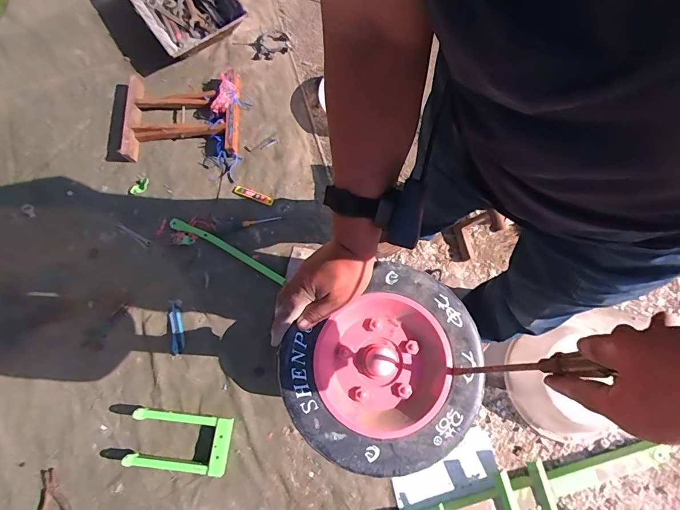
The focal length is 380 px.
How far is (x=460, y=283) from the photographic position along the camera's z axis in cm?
116.4

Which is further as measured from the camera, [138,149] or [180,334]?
[138,149]

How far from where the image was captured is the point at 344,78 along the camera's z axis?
0.330m

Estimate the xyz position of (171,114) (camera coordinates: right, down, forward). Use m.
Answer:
(-0.574, -0.477, 1.289)

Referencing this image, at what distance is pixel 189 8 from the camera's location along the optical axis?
4.317 ft

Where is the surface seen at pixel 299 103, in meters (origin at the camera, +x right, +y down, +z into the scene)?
(-0.142, -0.533, 1.332)

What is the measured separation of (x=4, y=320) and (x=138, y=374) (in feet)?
1.500

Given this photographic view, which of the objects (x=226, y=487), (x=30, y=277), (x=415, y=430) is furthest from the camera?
(x=30, y=277)

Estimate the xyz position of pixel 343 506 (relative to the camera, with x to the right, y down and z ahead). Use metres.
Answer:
(0.008, 0.670, 1.011)

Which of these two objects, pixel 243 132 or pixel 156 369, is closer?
pixel 156 369

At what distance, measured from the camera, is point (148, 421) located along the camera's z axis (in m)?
1.079

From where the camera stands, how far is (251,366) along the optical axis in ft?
3.705

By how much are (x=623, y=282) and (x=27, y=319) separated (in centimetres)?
150.9

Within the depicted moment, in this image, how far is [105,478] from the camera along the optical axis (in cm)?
104.6

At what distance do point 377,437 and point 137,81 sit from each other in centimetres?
138.8

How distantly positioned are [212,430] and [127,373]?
1.058 feet

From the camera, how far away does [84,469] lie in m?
1.050

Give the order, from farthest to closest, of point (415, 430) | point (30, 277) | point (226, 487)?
point (30, 277), point (226, 487), point (415, 430)

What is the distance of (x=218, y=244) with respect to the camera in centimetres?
120.2

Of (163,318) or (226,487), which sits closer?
(226,487)

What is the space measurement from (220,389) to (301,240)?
506 mm

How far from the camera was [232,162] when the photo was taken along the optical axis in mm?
1259

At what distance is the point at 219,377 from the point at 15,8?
1.158 meters
